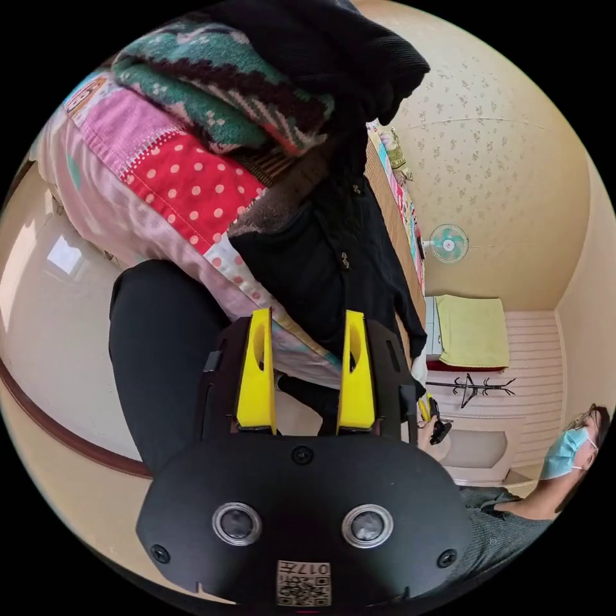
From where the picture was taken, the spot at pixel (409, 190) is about 146 cm away.
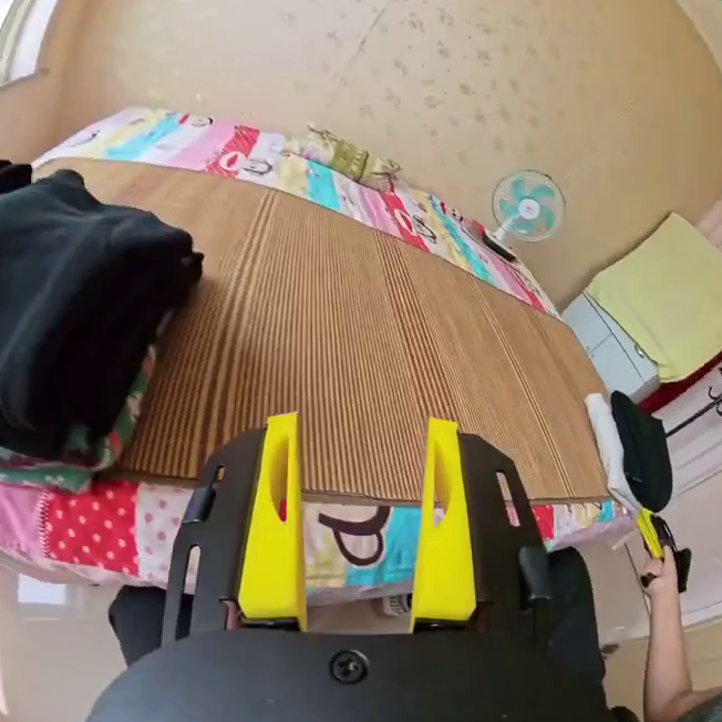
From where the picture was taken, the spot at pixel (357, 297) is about 77 cm away.
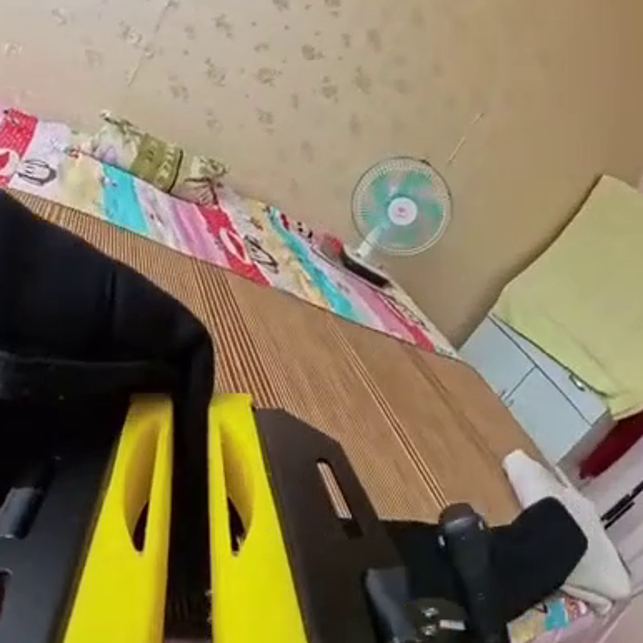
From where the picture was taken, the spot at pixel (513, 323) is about 284 cm away.
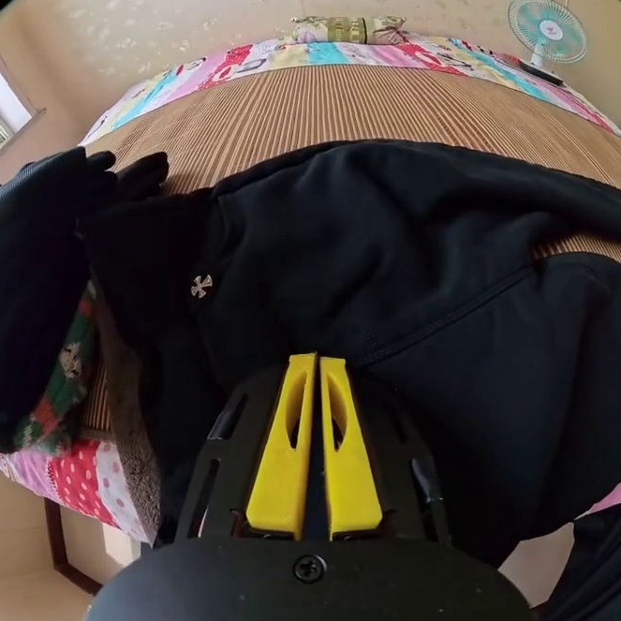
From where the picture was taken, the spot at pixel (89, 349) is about 25 cm away.
